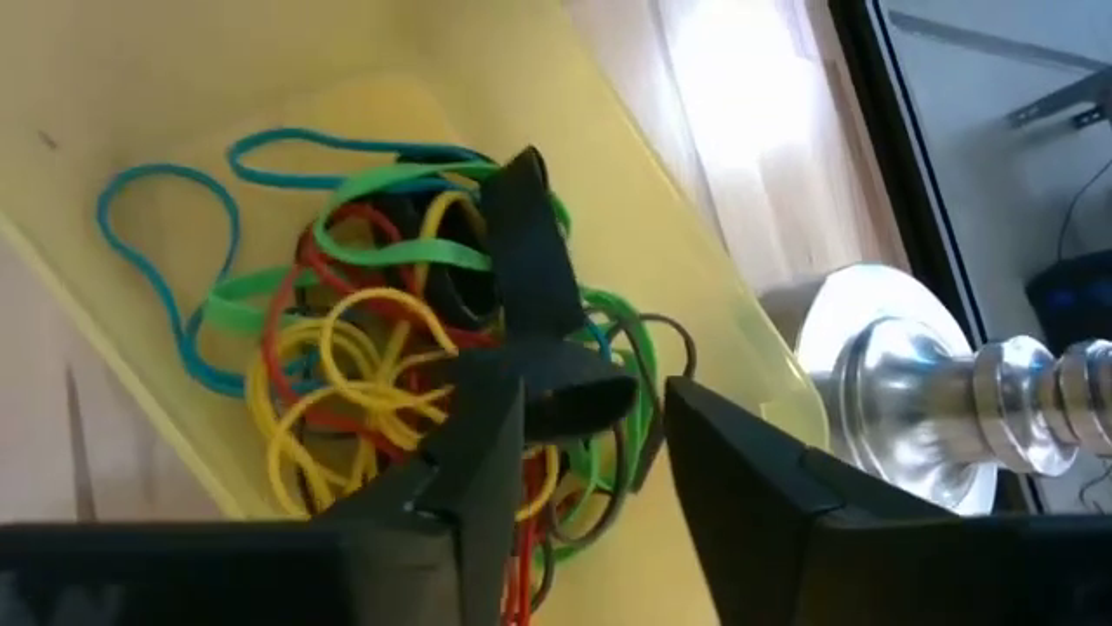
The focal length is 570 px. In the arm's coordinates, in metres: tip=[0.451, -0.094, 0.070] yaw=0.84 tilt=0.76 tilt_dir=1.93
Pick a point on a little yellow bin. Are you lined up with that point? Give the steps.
Little yellow bin: pixel (661, 192)
Where the gripper would land if lowered vertically: (573, 414)
Gap right in the picture ≈ 0.030 m
Gap up in the picture ≈ 0.063 m
Picture right, in the arm's axes = (cos(yaw), sin(yaw)) = (cos(0.84), sin(0.84)) = (0.667, 0.745)
Picture up, in the arm's axes = (-sin(yaw), cos(yaw)) = (-0.745, 0.667)
Move = gap right · picture right + gap up · picture up = 0.030 · (0.667, 0.745) + 0.063 · (-0.745, 0.667) = (-0.027, 0.064) m
Goal = tip + move = (0.451, -0.094) + (-0.027, 0.064) = (0.424, -0.030) m
Length of the move = √((-0.027)² + 0.064²) = 0.069 m
Lined up (within 0.02 m)? 0.069 ≥ 0.02, so no
